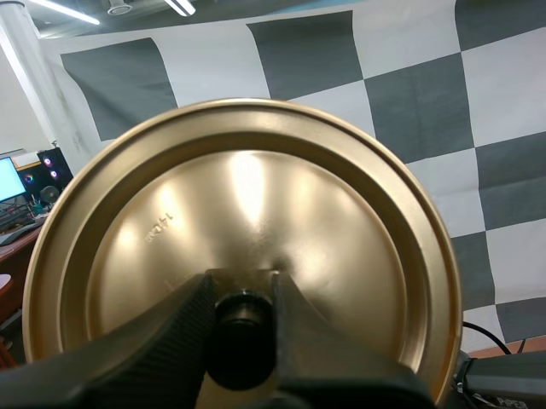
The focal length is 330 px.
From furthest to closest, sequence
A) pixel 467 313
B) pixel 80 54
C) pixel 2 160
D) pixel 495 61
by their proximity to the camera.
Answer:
pixel 2 160 → pixel 467 313 → pixel 80 54 → pixel 495 61

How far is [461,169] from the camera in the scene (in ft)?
1.878

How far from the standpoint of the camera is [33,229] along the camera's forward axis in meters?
2.820

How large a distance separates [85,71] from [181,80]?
16.8 cm

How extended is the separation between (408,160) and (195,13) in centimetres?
43.5

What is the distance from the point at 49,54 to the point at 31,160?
365.3cm

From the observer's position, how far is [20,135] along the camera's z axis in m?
3.534

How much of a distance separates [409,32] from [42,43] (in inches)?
24.07

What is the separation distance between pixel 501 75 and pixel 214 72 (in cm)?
46.6

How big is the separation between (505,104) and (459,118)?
7.2 cm

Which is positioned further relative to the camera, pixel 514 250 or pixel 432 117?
pixel 514 250

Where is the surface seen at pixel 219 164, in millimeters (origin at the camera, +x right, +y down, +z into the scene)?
(-30, -20, 168)

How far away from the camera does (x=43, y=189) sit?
3305mm

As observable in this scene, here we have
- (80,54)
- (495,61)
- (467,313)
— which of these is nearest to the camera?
(495,61)

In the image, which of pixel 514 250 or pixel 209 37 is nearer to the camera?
pixel 209 37

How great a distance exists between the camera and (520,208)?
22.71 inches

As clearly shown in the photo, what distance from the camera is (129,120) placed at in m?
0.578

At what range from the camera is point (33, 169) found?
3.392 m

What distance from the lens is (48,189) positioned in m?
3.286

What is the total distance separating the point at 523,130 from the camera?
1.770 feet

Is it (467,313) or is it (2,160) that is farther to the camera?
(2,160)

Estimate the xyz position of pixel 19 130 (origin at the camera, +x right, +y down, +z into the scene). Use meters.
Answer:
(-2.787, -0.785, 3.520)

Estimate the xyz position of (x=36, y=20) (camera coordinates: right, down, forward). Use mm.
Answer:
(-408, -309, 552)
